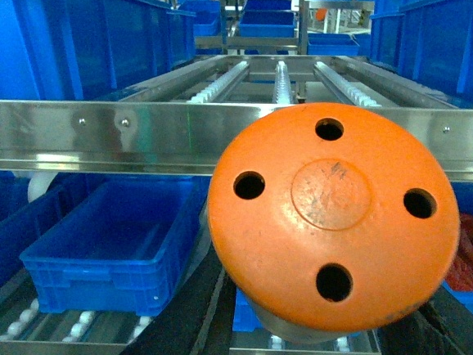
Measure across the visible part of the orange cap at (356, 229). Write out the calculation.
Real span ≈ 5.1 cm
Endpoints: (219, 161), (444, 273)
Span in the image = sqrt((444 - 219)^2 + (273 - 161)^2) = 251 px
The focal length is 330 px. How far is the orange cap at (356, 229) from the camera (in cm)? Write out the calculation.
Depth = focal length * real span / span in the image = 330 * 5.1 / 251 = 6.7 cm
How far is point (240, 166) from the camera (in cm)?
6.7
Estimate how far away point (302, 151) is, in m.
0.066
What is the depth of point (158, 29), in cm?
76.5
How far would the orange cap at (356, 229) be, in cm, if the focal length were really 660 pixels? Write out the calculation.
Depth = focal length * real span / span in the image = 660 * 5.1 / 251 = 13.4 cm
